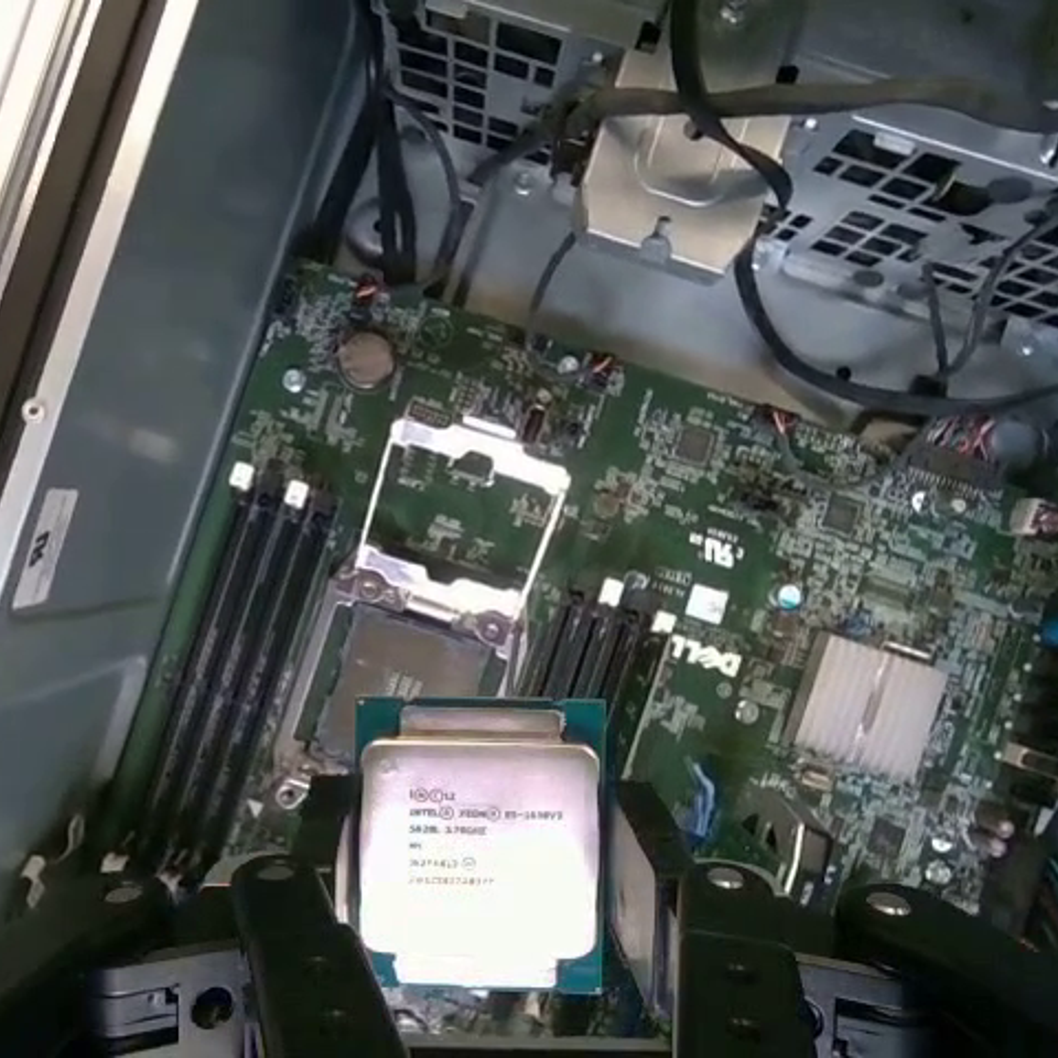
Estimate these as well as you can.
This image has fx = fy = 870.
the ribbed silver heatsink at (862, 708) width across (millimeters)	46
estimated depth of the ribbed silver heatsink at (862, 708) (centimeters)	30.2
